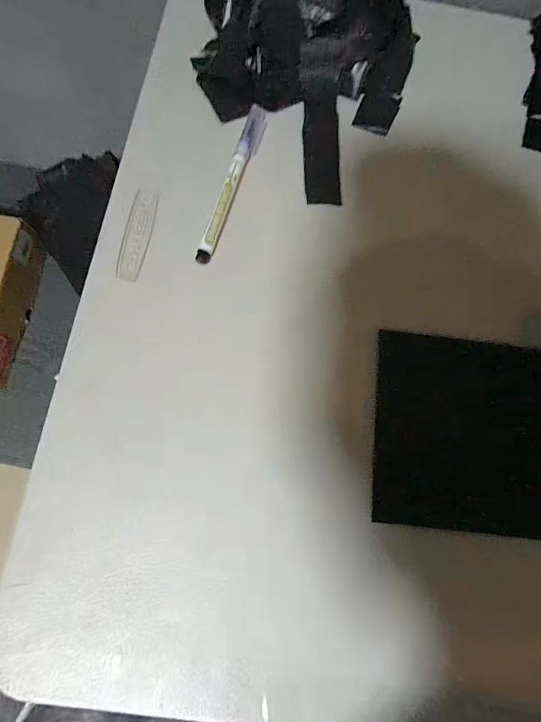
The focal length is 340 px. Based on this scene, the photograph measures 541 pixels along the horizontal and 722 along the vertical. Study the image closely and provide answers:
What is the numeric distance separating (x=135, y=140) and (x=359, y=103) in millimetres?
191

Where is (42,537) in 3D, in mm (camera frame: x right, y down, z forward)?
(-141, 109, 212)

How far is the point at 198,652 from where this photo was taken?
0.686 feet

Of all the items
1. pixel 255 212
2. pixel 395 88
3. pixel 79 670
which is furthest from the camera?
pixel 395 88

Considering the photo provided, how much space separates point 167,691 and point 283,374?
20.5 centimetres

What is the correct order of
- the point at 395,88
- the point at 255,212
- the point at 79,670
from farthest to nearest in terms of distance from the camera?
the point at 395,88
the point at 255,212
the point at 79,670

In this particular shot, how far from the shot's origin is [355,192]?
28.1 cm

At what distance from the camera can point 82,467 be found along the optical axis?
226 mm

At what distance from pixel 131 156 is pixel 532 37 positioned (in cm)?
39.1

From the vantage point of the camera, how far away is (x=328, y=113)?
293 millimetres

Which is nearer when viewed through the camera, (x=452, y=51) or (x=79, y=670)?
(x=79, y=670)

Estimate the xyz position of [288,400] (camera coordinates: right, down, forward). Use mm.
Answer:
(14, 30, 269)

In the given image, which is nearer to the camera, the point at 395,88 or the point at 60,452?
the point at 60,452

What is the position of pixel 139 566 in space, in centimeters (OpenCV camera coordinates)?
(-8.4, 13.1, 22.0)

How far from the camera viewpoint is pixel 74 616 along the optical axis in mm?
205

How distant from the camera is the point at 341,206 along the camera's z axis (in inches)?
11.00

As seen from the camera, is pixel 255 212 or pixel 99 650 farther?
pixel 255 212

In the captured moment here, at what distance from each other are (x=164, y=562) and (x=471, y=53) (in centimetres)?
50.1

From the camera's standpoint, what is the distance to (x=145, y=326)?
9.71 inches

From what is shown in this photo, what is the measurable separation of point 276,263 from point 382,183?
112 mm

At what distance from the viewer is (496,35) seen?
32.9 centimetres

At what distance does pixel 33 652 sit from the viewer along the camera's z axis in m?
0.196

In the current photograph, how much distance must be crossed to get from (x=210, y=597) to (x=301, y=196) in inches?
11.69
